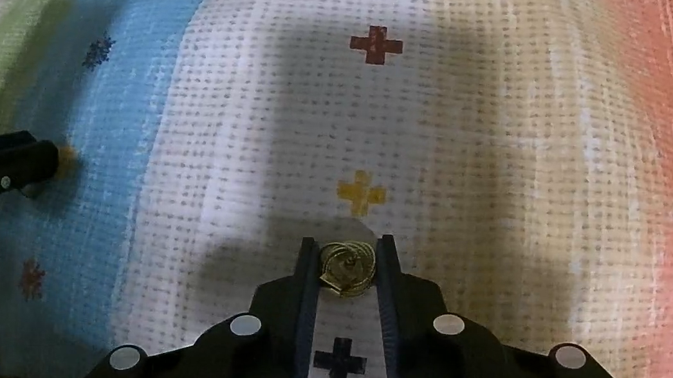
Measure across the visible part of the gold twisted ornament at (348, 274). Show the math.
Actual size: about 1.8 cm
Edge pixels: (348, 242), (348, 297)
Apparent size = 297 - 242 = 55 px
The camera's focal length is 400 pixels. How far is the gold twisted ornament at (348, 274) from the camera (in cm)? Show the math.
Distance = focal length * actual size / apparent size = 400 * 1.8 / 55 = 13.1 cm
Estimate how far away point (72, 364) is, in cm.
11.5
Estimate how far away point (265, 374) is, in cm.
6.7
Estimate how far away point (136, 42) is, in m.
0.167
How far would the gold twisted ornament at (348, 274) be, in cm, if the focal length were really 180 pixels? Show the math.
Distance = focal length * actual size / apparent size = 180 * 1.8 / 55 = 5.9 cm
